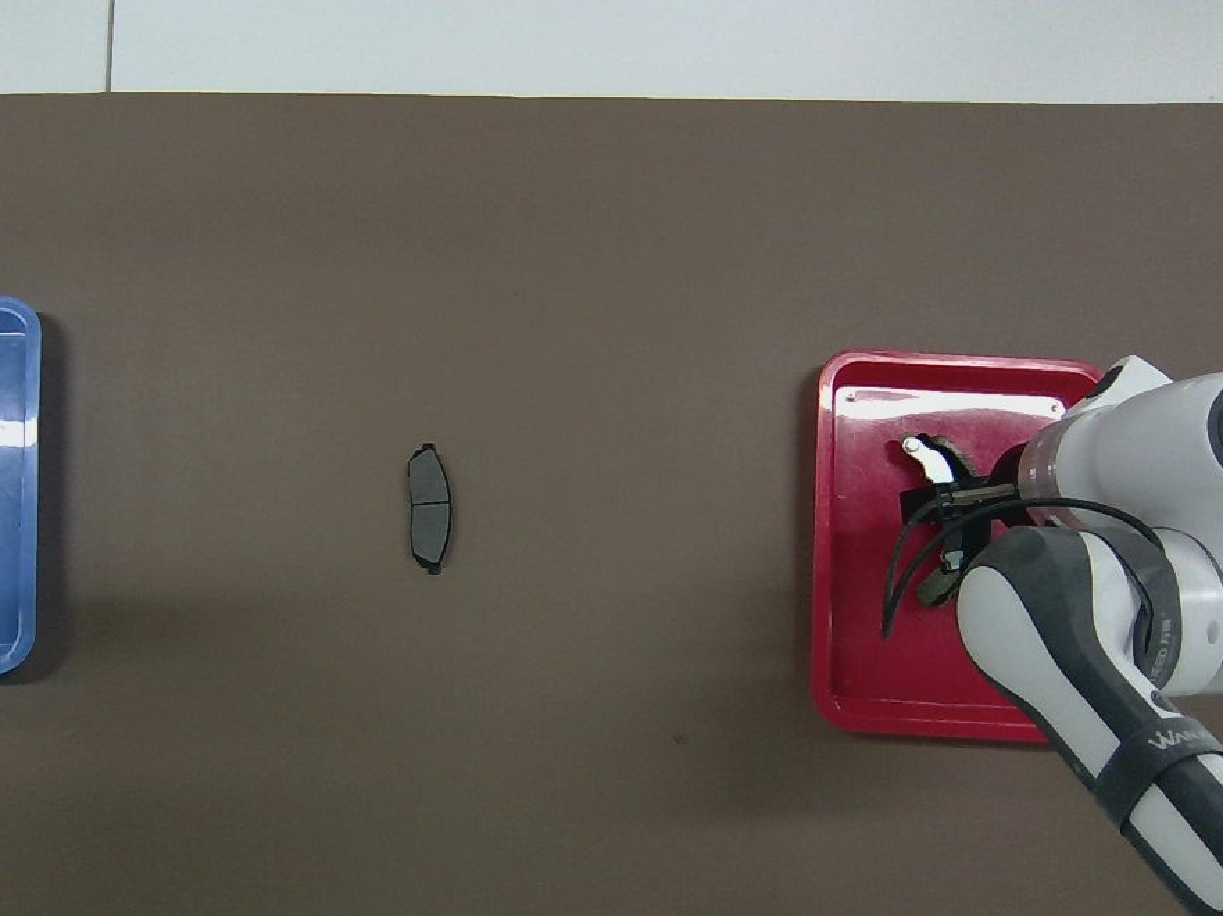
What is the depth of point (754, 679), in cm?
84.2
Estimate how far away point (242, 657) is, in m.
0.843
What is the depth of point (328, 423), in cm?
86.8
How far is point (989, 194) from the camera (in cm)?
88.5
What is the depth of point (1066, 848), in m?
0.822
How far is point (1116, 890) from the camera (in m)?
0.818
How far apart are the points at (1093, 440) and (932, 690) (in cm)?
33.3
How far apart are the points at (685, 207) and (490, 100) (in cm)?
20.8
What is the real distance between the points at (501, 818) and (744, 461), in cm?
38.1
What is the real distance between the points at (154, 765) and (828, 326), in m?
0.721
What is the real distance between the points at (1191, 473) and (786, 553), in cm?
37.4
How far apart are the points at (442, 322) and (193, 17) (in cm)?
38.5
